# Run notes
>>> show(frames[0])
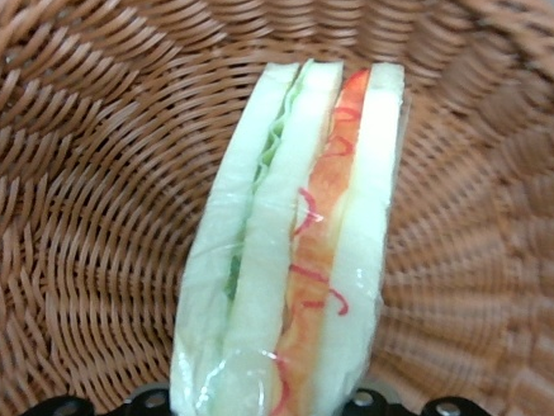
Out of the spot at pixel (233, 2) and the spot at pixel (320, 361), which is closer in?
spot at pixel (320, 361)
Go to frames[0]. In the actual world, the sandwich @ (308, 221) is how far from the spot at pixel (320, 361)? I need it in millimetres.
37
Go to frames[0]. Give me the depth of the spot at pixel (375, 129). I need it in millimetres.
151
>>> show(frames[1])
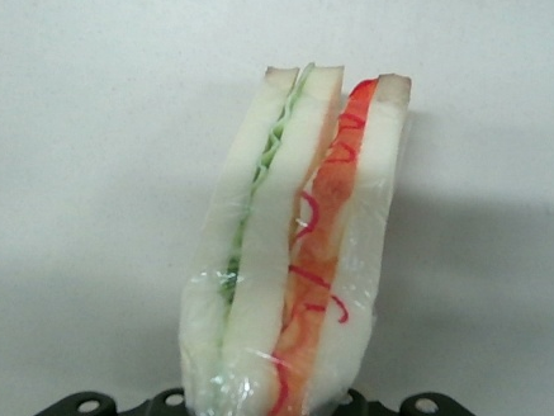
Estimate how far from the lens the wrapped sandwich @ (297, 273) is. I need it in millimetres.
119
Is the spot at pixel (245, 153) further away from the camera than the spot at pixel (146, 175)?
Nope.
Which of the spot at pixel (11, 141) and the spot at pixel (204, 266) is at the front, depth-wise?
spot at pixel (204, 266)
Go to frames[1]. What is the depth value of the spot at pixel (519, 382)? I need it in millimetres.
232
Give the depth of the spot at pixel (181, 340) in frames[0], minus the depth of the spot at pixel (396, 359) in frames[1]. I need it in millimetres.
-109
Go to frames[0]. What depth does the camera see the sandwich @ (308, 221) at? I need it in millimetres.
135
